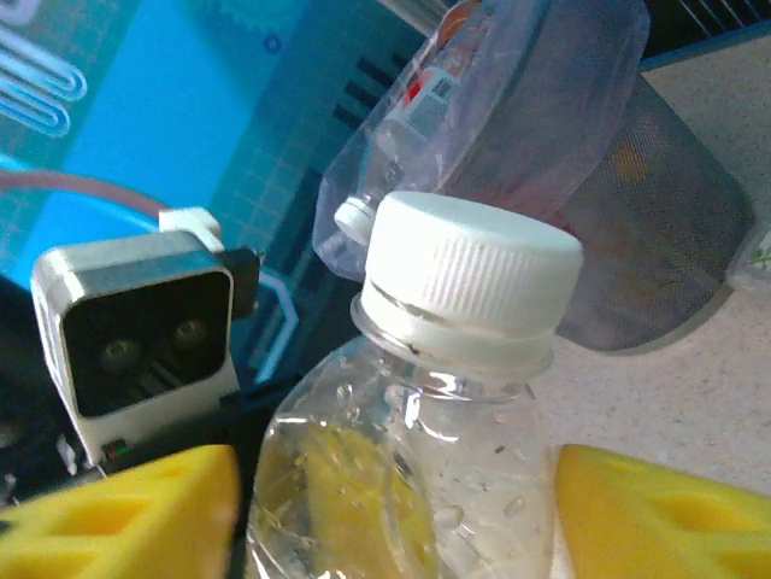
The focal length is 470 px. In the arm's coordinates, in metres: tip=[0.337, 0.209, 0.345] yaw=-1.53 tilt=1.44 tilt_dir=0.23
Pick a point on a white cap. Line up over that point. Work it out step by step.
White cap: at (469, 272)
Where the gripper would land: (394, 469)
Error right in the picture: about 0.040 m
Error up in the picture: about 0.012 m
Picture right, in the arm's axes = (cos(yaw), sin(yaw)) = (cos(-1.53), sin(-1.53)) = (0.041, -0.999)
Picture up, in the arm's axes = (-sin(yaw), cos(yaw)) = (0.999, 0.041)
Move = error right * picture right + error up * picture up = 0.040 * (0.041, -0.999) + 0.012 * (0.999, 0.041) = (0.014, -0.039) m
Target = tip + move = (0.337, 0.209) + (0.014, -0.039) = (0.351, 0.170) m
Length of the move = sqrt(0.014^2 + (-0.039)^2) = 0.041 m
Already lined up (within 0.02 m)? 0.041 >= 0.02, so no
